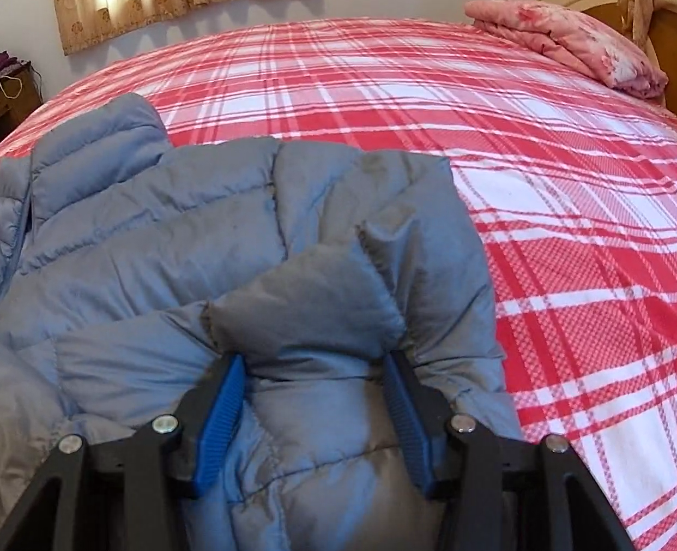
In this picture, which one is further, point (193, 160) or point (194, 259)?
point (193, 160)

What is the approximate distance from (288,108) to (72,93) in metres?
0.690

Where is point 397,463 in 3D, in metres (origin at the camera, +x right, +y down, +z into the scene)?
(0.017, 0.051, 0.081)

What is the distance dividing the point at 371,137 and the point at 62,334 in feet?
0.697

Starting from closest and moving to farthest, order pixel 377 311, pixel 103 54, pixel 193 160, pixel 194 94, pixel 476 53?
pixel 377 311, pixel 193 160, pixel 194 94, pixel 476 53, pixel 103 54

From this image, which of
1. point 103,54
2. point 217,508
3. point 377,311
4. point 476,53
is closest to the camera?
point 217,508

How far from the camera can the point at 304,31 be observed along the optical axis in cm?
59.4

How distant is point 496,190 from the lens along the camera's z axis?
0.176 metres

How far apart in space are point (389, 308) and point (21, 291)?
16.2 cm

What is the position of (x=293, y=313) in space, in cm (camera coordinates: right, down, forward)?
(-1.3, 1.2, 10.0)

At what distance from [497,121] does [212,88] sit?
1.002ft

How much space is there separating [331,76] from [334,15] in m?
1.569

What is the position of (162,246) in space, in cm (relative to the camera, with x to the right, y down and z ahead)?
(-6.9, -1.1, 11.9)

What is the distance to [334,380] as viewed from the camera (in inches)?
4.11

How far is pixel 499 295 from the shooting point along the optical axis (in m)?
0.129

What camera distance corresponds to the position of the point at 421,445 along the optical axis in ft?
0.226

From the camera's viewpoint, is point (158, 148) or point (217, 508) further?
point (158, 148)

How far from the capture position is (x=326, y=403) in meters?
0.097

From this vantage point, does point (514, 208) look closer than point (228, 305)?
No

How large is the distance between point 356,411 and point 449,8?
209.0 cm

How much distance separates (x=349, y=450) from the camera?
0.281 feet

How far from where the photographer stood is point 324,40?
19.48 inches

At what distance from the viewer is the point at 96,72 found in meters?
0.637
